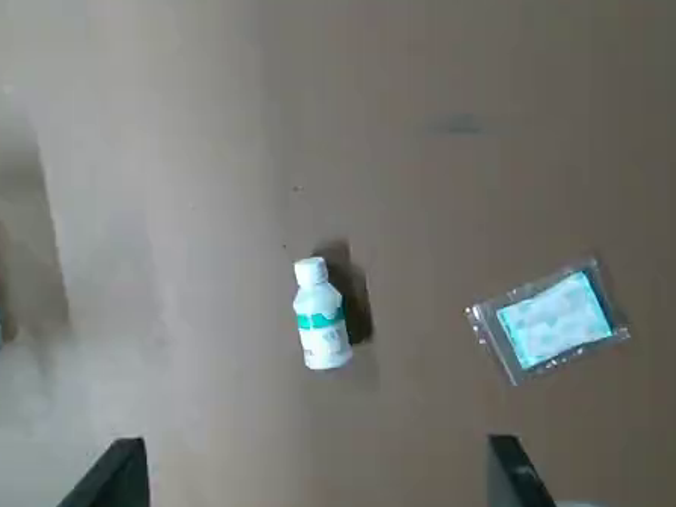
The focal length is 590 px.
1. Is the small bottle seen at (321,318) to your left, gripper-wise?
yes
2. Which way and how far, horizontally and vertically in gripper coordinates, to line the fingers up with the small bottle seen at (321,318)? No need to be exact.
2cm to the left; 6cm down
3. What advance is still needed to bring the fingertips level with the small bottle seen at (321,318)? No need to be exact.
37cm
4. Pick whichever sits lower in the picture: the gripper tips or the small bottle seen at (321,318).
the gripper tips
